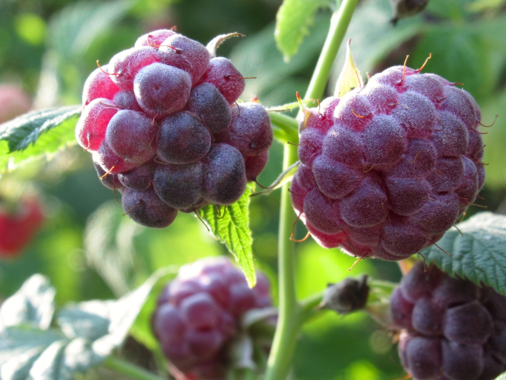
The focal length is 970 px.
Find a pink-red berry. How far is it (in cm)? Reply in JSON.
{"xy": [389, 163], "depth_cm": 8.5}
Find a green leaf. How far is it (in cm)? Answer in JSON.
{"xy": [41, 343], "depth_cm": 11.6}
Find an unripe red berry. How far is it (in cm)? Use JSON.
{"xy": [7, 226], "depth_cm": 20.0}
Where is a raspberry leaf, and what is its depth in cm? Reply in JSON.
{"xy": [488, 256], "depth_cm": 9.6}
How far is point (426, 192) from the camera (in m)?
0.09
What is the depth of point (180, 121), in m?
0.08
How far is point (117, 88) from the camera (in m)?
0.09
